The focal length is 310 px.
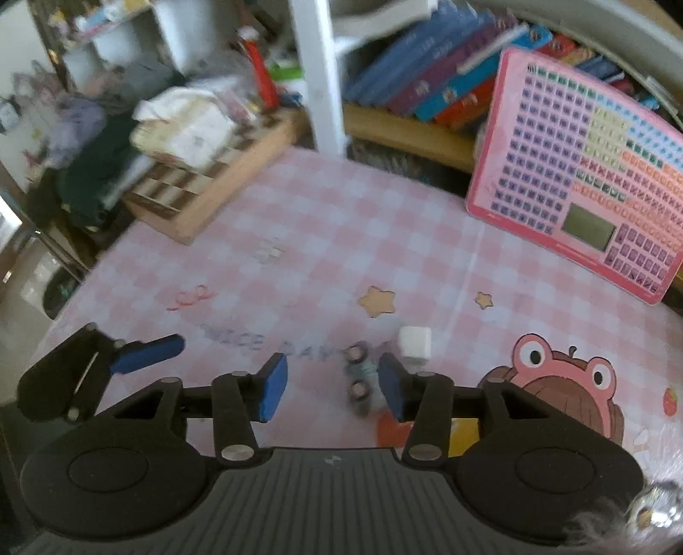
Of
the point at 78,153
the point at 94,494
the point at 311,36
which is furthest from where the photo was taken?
the point at 78,153

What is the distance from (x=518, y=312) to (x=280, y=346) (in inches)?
9.77

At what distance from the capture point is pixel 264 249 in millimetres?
370

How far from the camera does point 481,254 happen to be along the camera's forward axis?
13.17 inches

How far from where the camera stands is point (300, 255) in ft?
1.178

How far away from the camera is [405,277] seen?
328mm

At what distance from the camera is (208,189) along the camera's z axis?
0.378 m

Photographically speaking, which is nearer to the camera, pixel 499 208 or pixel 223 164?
pixel 499 208

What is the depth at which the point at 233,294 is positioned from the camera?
0.341 meters

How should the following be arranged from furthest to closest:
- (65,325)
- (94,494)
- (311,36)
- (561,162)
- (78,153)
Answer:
(78,153)
(65,325)
(311,36)
(561,162)
(94,494)

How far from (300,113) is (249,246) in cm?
25.9

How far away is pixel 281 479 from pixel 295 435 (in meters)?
0.231

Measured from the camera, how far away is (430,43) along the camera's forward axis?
0.313 metres

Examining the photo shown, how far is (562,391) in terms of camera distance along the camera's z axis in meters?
0.240

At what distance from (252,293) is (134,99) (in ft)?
1.411

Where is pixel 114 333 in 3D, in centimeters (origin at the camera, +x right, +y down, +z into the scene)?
(-26.8, 6.1, 32.9)

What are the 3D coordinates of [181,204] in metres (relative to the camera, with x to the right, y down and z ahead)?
(-0.187, -0.101, 0.362)

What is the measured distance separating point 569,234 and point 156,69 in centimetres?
73.9

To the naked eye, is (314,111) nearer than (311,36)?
No

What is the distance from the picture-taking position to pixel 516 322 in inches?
11.26

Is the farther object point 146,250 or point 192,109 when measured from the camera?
point 146,250

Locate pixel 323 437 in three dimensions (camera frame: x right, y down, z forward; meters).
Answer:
(-0.006, 0.132, 0.252)

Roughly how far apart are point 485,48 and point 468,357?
14.26 inches
